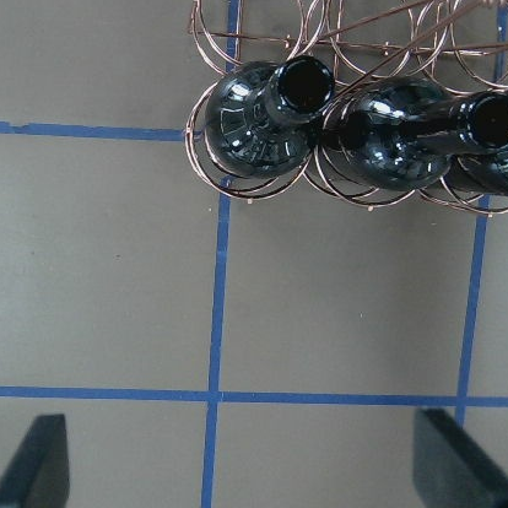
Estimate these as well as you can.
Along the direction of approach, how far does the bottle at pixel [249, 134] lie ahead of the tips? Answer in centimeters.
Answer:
Around 17.2 cm forward.
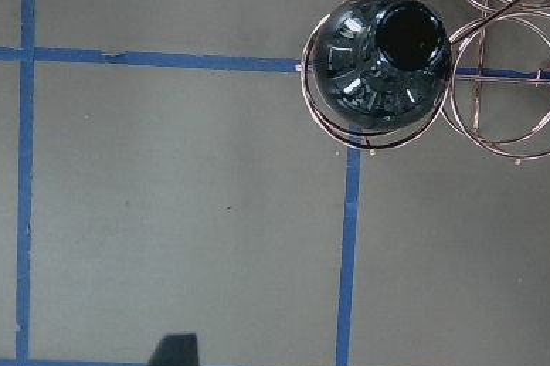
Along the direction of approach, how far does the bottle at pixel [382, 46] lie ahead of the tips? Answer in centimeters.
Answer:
Around 8.2 cm forward.
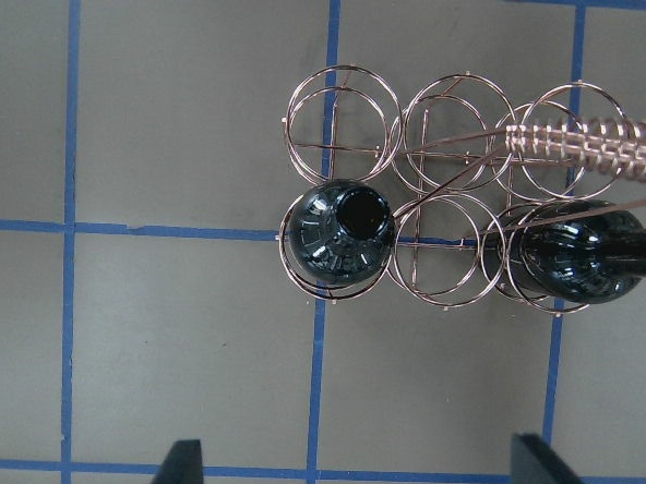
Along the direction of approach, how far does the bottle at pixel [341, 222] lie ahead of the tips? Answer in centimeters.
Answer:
Around 8.4 cm forward.
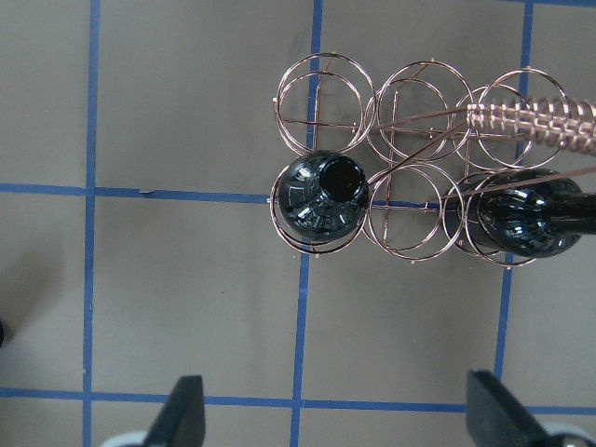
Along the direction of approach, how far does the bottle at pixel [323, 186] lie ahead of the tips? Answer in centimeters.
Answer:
Around 8.2 cm forward.
